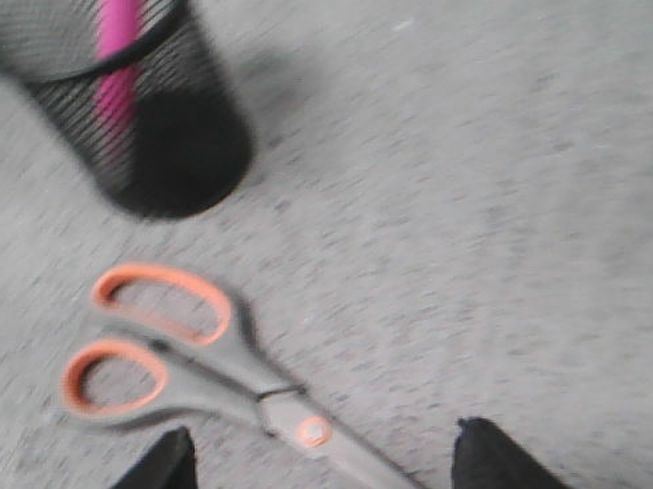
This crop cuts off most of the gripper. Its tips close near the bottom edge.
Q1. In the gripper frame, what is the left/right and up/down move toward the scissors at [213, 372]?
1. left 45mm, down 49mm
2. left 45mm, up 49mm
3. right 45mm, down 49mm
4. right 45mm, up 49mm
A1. 1. left 45mm, down 49mm

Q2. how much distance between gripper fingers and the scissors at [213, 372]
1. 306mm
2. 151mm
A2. 2. 151mm

